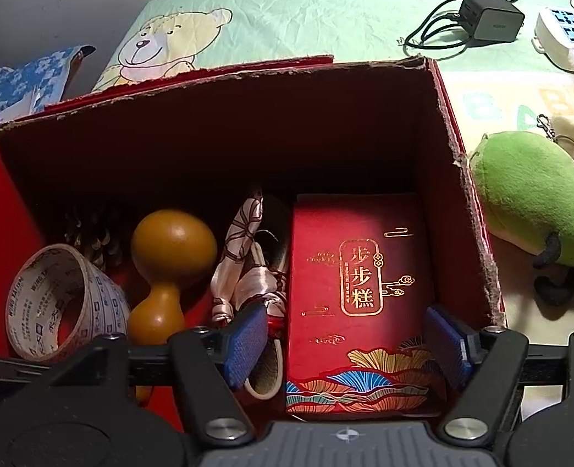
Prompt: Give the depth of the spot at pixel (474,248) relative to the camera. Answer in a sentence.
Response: In camera coordinates, the spot at pixel (474,248) has a depth of 13.6 centimeters.

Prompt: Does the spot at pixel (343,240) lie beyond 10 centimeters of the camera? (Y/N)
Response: Y

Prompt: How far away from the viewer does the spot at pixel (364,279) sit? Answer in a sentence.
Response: Seen from the camera, the spot at pixel (364,279) lies at a depth of 21.8 centimeters.

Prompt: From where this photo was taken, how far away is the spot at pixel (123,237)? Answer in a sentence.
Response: The camera depth at the spot at pixel (123,237) is 29.1 centimeters.

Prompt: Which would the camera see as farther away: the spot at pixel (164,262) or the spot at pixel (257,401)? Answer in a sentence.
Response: Of the spot at pixel (164,262) and the spot at pixel (257,401), the one with the larger depth is the spot at pixel (164,262).

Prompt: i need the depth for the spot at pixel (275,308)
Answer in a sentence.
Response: From the lens, the spot at pixel (275,308) is about 21.9 centimeters away.

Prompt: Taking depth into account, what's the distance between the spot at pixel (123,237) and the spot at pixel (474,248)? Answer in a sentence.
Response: In the real scene, the spot at pixel (123,237) and the spot at pixel (474,248) are separated by 24.5 centimeters, point to point.

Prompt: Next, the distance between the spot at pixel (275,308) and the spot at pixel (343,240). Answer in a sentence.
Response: The actual distance between the spot at pixel (275,308) and the spot at pixel (343,240) is close to 5.5 centimeters.

